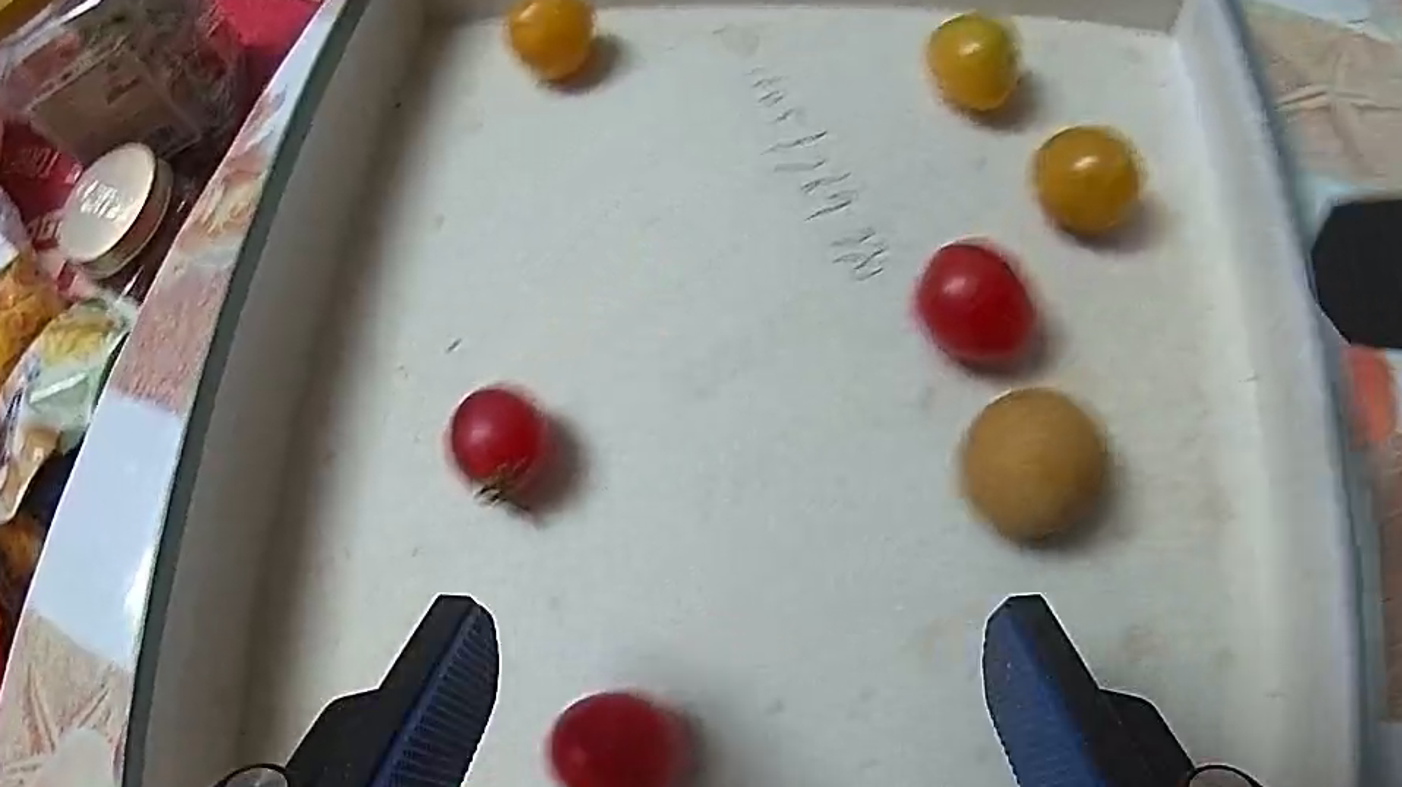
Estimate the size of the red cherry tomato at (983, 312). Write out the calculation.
Physical span ≈ 2.4 cm
Edges: (930, 259), (1021, 350)
Apparent span = √((1021 - 930)² + (350 - 259)²) = 129 px
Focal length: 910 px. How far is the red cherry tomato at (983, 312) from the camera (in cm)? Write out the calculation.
Distance from the camera = focal length · physical span / apparent span = 910 · 2.4 / 129 = 16.9 cm
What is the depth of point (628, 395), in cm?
17.6
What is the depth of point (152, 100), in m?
0.402
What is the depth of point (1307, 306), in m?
0.143
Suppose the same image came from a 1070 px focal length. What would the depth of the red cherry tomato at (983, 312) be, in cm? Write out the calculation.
Distance from the camera = focal length · physical span / apparent span = 1070 · 2.4 / 129 = 19.9 cm
